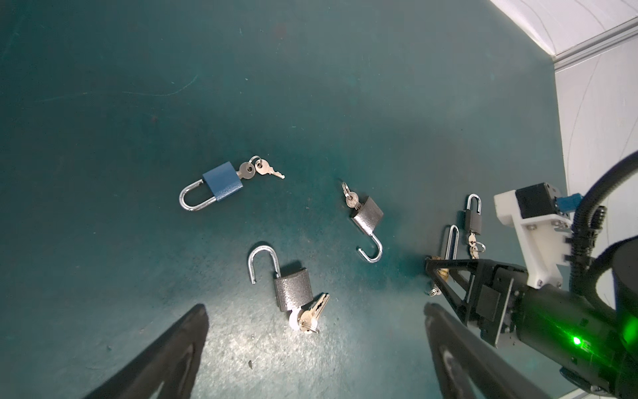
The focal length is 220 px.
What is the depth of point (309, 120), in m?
0.24
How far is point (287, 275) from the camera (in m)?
0.21
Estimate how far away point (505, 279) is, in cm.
19.9
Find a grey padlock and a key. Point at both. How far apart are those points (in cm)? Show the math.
Grey padlock: pixel (473, 216), depth ≈ 33.7 cm
Key: pixel (262, 165), depth ≈ 21.2 cm
Gap in the image plane ≈ 29.4 cm
Depth gap = 33.7 − 21.2 = 12.5 cm
Distance = √(gap in the image plane² + depth gap²) = √(29.4² + 12.5²) = 31.9 cm
